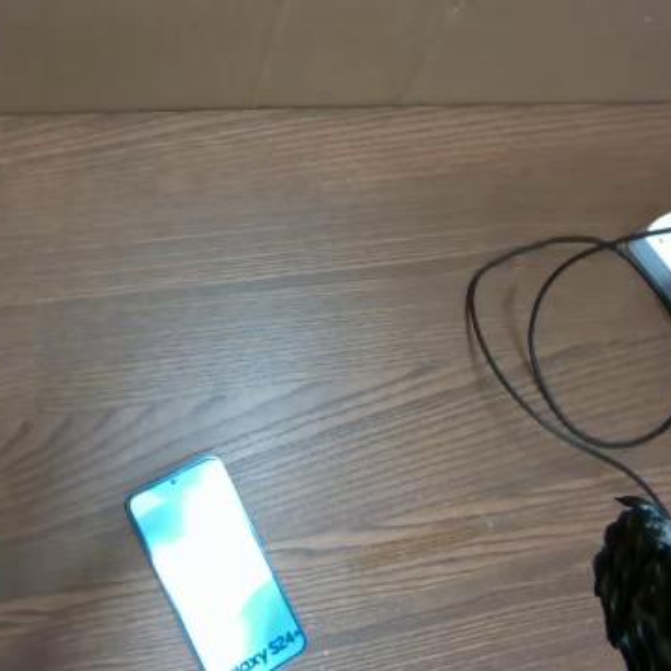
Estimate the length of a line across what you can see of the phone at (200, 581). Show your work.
Real size ≈ 7.4 cm
Edges: (168, 597), (262, 552)
Size in the image = √((262 - 168)² + (597 - 552)²) = 104 px
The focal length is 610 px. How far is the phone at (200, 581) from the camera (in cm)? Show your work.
Depth = focal length × real size / size in the image = 610 × 7.4 / 104 = 43.4 cm
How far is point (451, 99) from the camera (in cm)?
59.7
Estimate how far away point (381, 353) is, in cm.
52.2
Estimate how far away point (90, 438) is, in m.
0.45
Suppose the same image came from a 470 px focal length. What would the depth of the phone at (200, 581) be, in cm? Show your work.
Depth = focal length × real size / size in the image = 470 × 7.4 / 104 = 33.4 cm
